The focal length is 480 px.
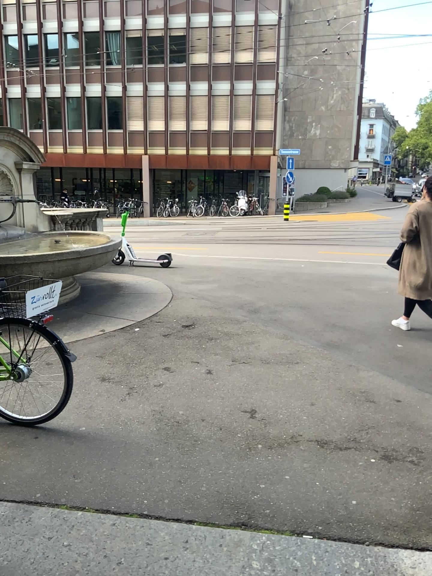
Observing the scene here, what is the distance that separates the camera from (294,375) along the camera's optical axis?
13.0ft

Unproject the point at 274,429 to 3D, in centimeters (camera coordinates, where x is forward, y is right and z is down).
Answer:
(306, 38, 95)

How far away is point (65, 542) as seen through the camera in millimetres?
2047

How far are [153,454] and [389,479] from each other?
1.30 meters

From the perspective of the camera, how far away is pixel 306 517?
2223mm

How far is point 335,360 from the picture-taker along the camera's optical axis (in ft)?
14.2

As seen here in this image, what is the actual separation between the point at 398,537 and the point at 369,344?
2746mm

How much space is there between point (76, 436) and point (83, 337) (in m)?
1.96

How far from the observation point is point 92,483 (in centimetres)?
245

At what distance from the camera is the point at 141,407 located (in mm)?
3336

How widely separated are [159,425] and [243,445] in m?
0.57

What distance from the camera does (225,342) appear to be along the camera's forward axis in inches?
189

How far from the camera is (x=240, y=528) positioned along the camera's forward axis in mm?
2131

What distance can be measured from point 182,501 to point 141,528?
25cm

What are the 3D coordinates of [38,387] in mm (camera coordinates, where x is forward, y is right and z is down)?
(3557, -1319, 786)

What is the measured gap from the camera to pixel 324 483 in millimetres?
2492

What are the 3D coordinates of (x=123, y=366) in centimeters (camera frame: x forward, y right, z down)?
(407, -78, 73)
